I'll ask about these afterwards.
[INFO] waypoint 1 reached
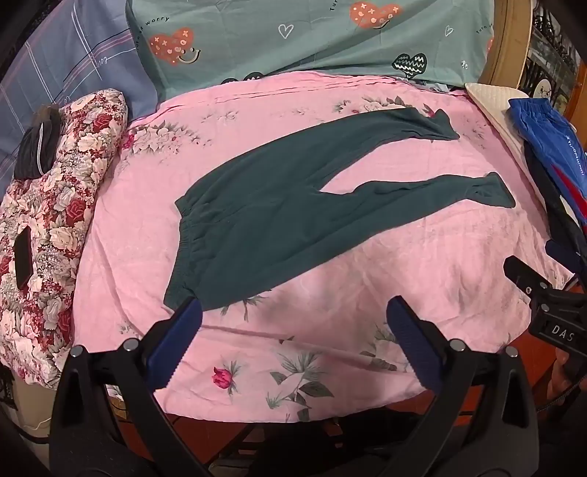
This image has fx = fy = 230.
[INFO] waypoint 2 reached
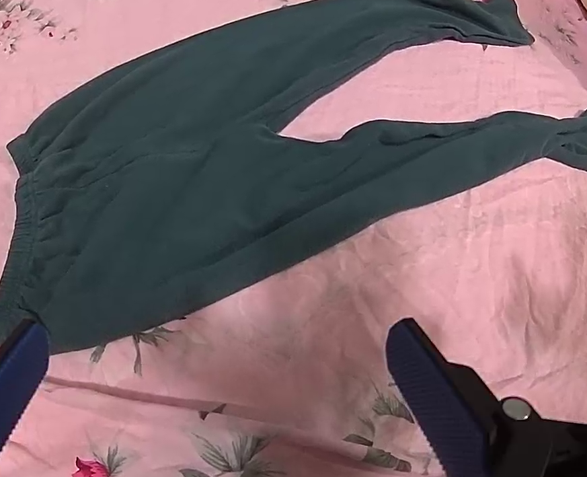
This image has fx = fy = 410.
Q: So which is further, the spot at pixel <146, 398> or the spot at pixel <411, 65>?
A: The spot at pixel <411, 65>.
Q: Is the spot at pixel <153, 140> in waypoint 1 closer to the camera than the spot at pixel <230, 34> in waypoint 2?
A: No.
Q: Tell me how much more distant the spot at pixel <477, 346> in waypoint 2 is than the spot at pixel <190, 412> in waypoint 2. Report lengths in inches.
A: 1.6 inches.
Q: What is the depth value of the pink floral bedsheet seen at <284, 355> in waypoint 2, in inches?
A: 10.6 inches.
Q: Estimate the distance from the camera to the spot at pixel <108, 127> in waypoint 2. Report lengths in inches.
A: 12.7 inches.
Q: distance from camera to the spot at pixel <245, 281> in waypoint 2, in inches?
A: 11.2 inches.
